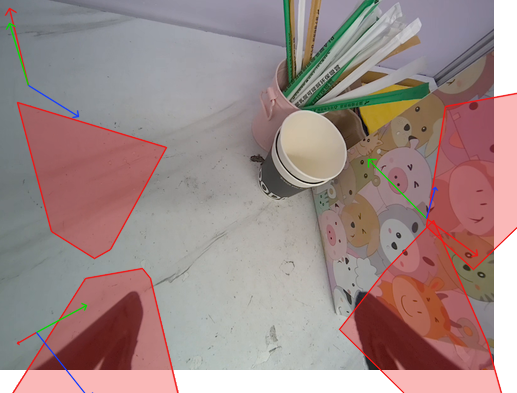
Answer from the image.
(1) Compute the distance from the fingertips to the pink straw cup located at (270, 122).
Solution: 271 millimeters
